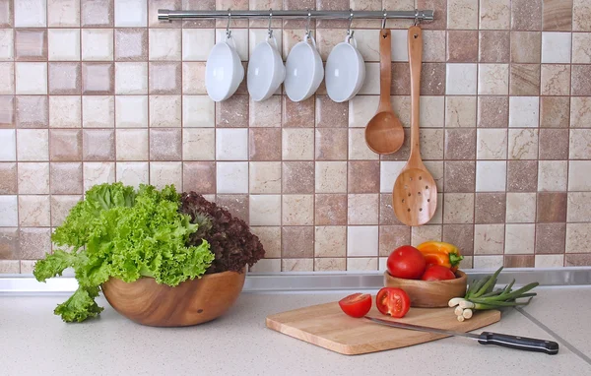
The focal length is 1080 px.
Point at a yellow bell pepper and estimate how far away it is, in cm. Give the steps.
Location: (441, 254)
Edges: (418, 246), (461, 260)
Size in pixels = √((461 - 418)² + (260 - 246)²) = 45 px
Physical size ≈ 7.2 cm
Distance = focal length · physical size / size in pixels = 1080 · 7.2 / 45 = 172.8 cm
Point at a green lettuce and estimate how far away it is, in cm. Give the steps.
Location: (122, 244)
Edges: (33, 272), (195, 224)
Size in pixels = √((195 - 33)² + (272 - 224)²) = 169 px
Physical size ≈ 23.5 cm
Distance = focal length · physical size / size in pixels = 1080 · 23.5 / 169 = 150.2 cm
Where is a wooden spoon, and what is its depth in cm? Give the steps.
Location: (414, 171)
Edges: (414, 26), (414, 224)
Size in pixels = 224 - 26 = 198 px
Physical size ≈ 32.7 cm
Distance = focal length · physical size / size in pixels = 1080 · 32.7 / 198 = 178.4 cm
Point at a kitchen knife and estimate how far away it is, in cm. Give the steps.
Location: (482, 338)
Edges: (365, 318), (557, 347)
Size in pixels = √((557 - 365)² + (347 - 318)²) = 194 px
Physical size ≈ 26.1 cm
Distance = focal length · physical size / size in pixels = 1080 · 26.1 / 194 = 145.3 cm
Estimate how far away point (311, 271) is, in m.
1.786
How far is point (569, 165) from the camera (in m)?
1.813
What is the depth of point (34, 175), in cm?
174.4
